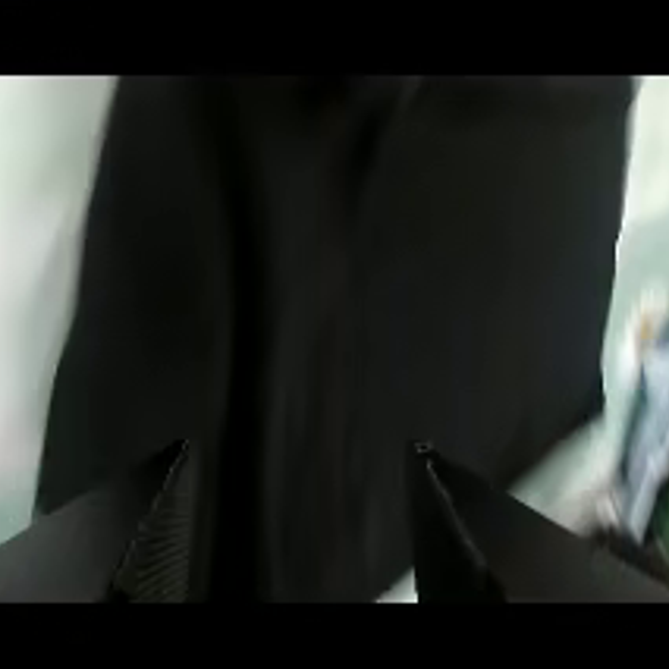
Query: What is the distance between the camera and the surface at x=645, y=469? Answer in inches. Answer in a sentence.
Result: Looking through the camera, the surface at x=645, y=469 is about 32.4 in away.
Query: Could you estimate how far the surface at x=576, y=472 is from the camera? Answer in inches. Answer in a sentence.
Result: The range from the camera to the surface at x=576, y=472 is 28.2 in.
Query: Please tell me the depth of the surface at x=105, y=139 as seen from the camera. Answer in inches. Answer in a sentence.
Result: From the viewpoint of this photo, the surface at x=105, y=139 is 10.9 in away.
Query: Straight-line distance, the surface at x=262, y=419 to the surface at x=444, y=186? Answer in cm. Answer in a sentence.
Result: Measured in 3D, the distance from the surface at x=262, y=419 to the surface at x=444, y=186 is 17.2 cm.
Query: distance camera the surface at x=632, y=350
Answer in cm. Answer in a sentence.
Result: In this image, the depth of the surface at x=632, y=350 is roughly 73.3 cm.
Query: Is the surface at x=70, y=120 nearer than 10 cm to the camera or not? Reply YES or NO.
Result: NO
